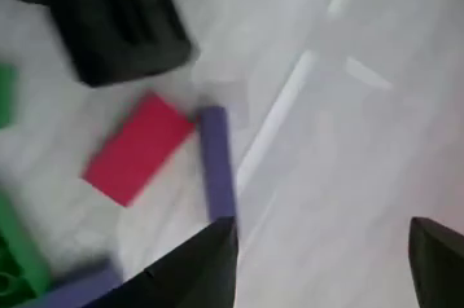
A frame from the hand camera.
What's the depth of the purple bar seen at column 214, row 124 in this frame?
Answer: 0.230 metres.
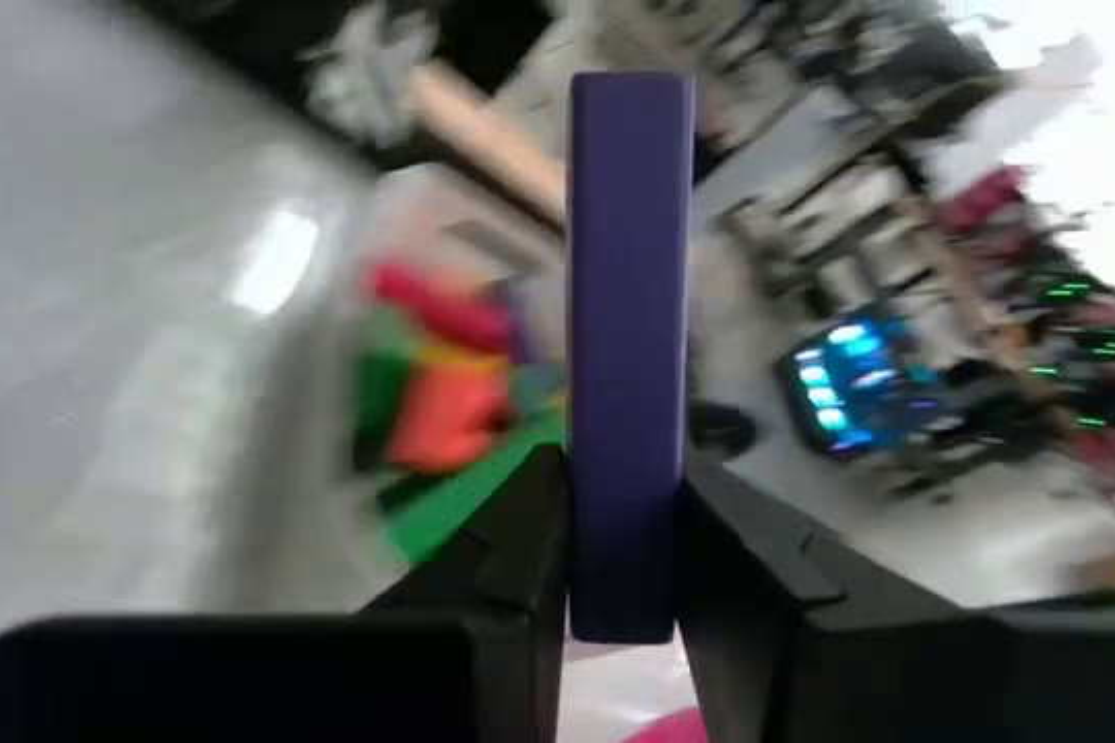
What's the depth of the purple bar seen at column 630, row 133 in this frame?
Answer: 0.082 metres.
